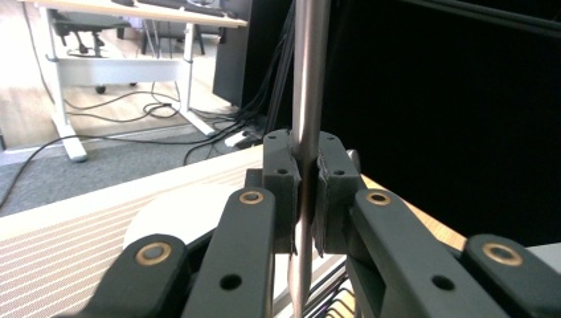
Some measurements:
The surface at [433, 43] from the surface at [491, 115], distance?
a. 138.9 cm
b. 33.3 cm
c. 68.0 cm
b.
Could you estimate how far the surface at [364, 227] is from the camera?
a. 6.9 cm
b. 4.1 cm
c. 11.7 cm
a.
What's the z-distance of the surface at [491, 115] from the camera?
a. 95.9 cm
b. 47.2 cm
a.
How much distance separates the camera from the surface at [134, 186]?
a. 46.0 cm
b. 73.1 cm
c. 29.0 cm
a.
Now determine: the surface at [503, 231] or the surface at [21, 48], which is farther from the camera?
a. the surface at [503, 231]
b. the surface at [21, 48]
b.
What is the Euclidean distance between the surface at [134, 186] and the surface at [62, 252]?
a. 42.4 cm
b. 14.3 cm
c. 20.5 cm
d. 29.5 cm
b.
